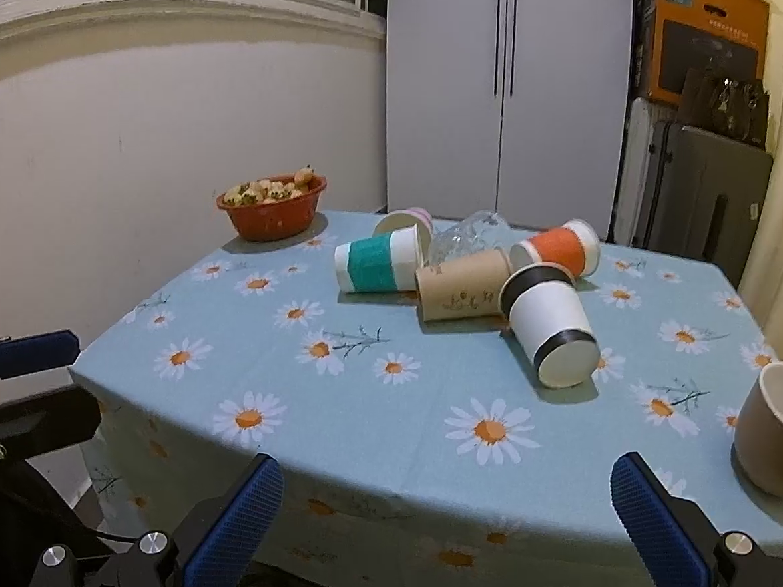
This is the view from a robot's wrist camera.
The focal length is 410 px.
The teal-banded cup at (380, 263) has a width of 6.0 centimeters.
The black-and-white paper cup at (539, 299) has a width of 5.9 centimeters.
The tan cup at (457, 287) has a depth from the camera of 37.2 centimeters.
Of the two, the teal-banded cup at (380, 263) and the black-and-white paper cup at (539, 299), the farther is the teal-banded cup.
